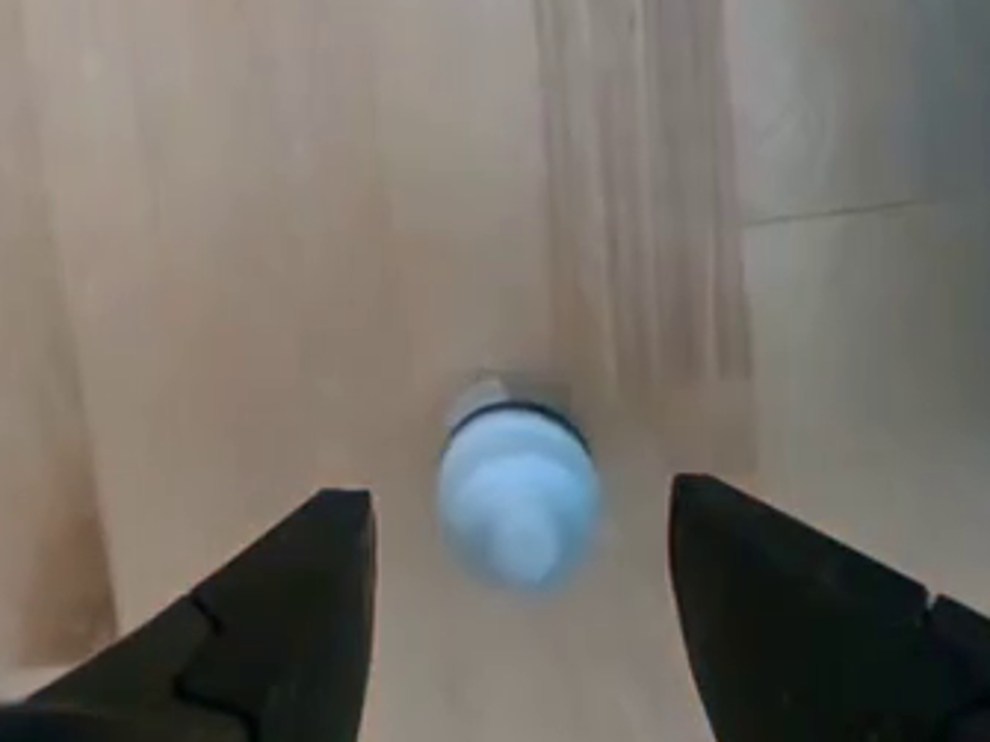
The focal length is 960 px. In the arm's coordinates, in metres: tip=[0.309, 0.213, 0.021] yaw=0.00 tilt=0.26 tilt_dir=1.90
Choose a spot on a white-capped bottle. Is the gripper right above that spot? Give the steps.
White-capped bottle: at (518, 492)
Spot straight below the gripper: (524, 503)
Gap right in the picture ≈ -0.001 m
Gap up in the picture ≈ 0.002 m
Picture right, in the arm's axes = (cos(yaw), sin(yaw)) = (cos(0.00), sin(0.00)) = (1.000, 0.000)
Picture up, in the arm's axes = (-sin(yaw), cos(yaw)) = (0.000, 1.000)
Move = gap right × picture right + gap up × picture up = -0.001 × (1.000, 0.000) + 0.002 × (0.000, 1.000) = (-0.001, 0.002) m
New position = tip + move = (0.309, 0.213) + (-0.001, 0.002) = (0.308, 0.215) m
Length of the move = √((-0.001)² + 0.002²) = 0.002 m
Lined up (within 0.02 m)? 0.002 < 0.02, so yes
